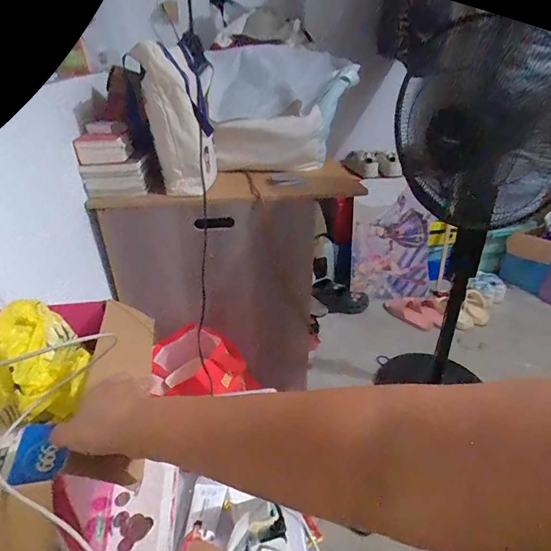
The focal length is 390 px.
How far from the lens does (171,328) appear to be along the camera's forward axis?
3.800 ft

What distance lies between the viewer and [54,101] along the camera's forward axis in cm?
90.6

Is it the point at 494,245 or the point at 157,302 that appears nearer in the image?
the point at 157,302

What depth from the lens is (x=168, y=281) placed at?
1129 millimetres

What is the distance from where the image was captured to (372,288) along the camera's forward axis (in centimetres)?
182.2

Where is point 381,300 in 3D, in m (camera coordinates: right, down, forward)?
(0.480, 0.112, 1.757)

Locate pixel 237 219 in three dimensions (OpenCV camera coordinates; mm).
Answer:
(-107, -156, 1082)

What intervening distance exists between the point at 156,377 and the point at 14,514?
81.9cm

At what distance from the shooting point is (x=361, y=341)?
5.237 ft

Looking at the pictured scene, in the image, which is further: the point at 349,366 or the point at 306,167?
the point at 349,366

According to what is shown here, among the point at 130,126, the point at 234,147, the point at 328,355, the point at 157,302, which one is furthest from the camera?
the point at 328,355

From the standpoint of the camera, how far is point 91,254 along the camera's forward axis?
1.032 meters

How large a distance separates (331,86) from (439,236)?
0.923m

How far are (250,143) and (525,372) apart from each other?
135.1 cm

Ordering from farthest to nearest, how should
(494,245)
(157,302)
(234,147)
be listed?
(494,245) → (234,147) → (157,302)

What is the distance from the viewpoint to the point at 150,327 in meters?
0.582

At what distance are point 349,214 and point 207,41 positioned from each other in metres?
0.941

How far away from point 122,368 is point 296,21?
1.478 metres

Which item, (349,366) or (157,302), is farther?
(349,366)

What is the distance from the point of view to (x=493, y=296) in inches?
70.76

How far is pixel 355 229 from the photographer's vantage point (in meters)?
1.793

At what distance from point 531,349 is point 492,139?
3.761ft

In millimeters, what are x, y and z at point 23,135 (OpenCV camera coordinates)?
(-576, -320, 884)
